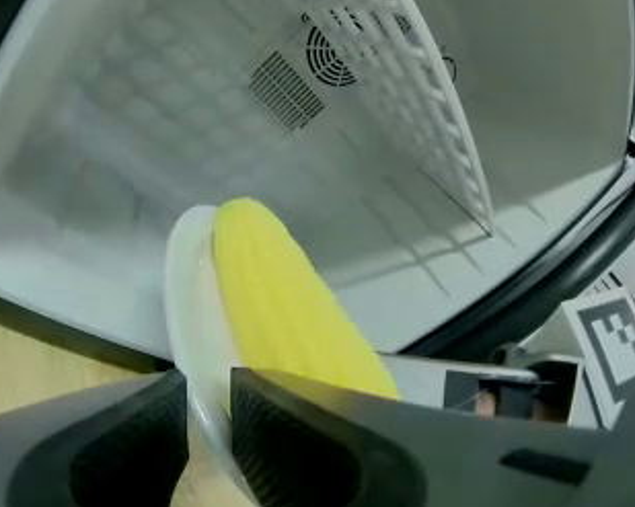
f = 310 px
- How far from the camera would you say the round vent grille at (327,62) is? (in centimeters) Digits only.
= 29.7
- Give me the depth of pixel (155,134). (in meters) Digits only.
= 0.276
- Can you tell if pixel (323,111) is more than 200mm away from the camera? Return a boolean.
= True
